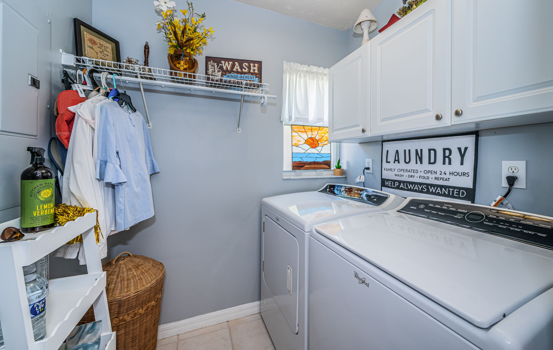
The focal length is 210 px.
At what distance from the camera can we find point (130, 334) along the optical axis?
126cm

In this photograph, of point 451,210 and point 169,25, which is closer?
point 451,210

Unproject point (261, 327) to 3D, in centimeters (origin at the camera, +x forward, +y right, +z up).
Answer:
(181, -13, -133)

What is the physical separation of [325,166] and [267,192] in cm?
73

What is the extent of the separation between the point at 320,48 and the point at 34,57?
2093mm

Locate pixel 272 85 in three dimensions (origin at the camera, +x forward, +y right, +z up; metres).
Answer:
(1.95, -0.03, 0.83)

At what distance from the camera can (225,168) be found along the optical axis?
1.84m

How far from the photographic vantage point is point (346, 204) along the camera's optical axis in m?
1.46

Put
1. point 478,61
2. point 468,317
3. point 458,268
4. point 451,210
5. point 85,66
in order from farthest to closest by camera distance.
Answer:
1. point 85,66
2. point 451,210
3. point 478,61
4. point 458,268
5. point 468,317

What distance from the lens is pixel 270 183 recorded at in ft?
6.51

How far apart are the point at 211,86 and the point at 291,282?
1618mm

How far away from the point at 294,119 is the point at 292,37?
786 mm

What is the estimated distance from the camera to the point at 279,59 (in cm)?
195

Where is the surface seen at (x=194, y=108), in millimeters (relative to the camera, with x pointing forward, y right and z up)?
(1727, -684, 555)

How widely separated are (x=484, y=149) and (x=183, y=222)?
82.7 inches

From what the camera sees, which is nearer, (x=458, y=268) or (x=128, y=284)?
(x=458, y=268)

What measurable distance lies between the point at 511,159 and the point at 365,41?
114cm

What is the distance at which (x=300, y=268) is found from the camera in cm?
116

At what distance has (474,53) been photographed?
0.89 metres

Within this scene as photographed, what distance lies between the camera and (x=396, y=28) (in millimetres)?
1227

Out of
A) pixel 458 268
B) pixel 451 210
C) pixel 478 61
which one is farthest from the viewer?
pixel 451 210

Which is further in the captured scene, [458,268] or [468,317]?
[458,268]

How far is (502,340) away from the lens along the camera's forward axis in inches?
16.1
